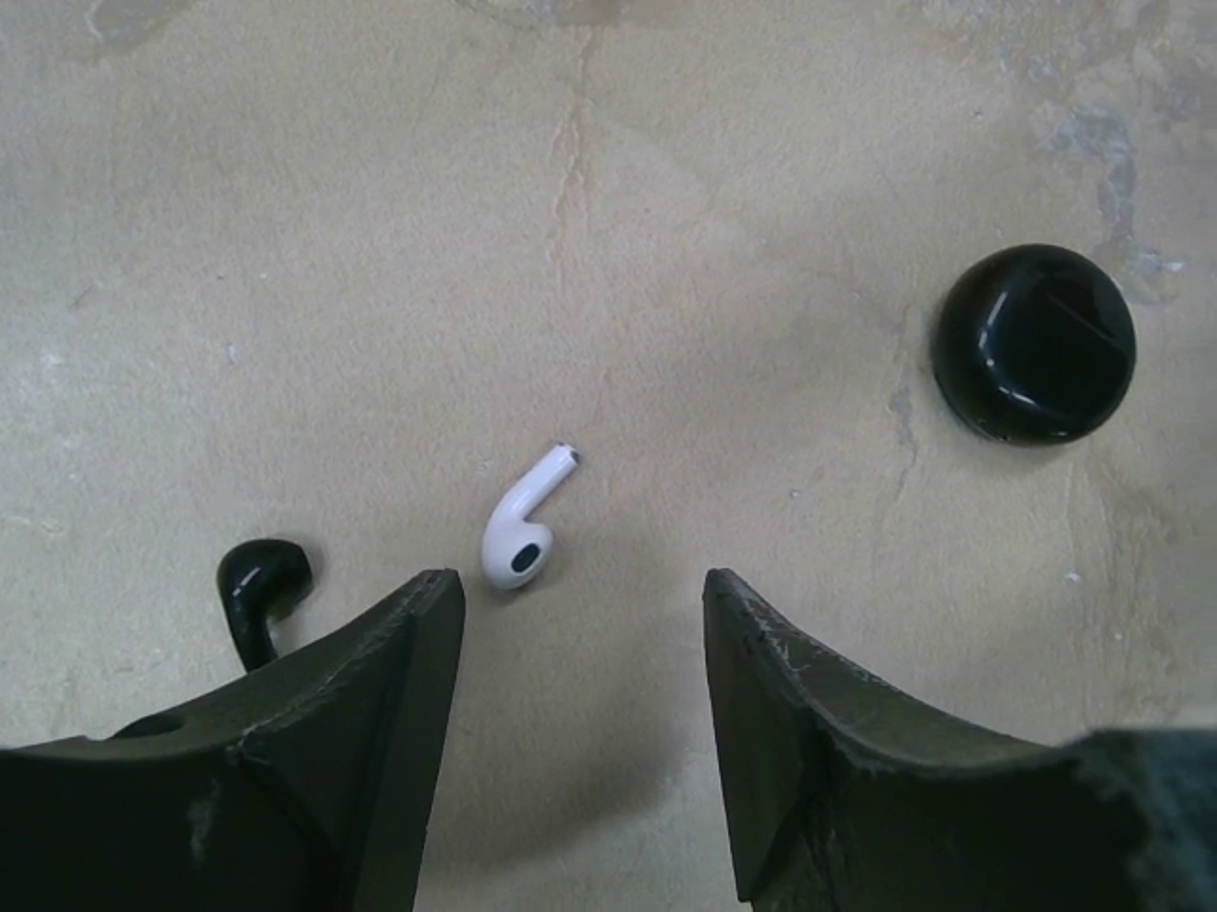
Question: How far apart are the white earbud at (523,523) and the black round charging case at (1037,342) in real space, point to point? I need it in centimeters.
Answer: 12.5 cm

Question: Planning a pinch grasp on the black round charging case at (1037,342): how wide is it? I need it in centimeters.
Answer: Roughly 4.7 cm.

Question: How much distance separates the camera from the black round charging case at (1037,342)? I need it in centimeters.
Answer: Looks like 17.1 cm.

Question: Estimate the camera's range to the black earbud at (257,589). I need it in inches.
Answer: The black earbud at (257,589) sits about 5.3 in away.

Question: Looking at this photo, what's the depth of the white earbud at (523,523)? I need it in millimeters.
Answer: 151 mm or so.

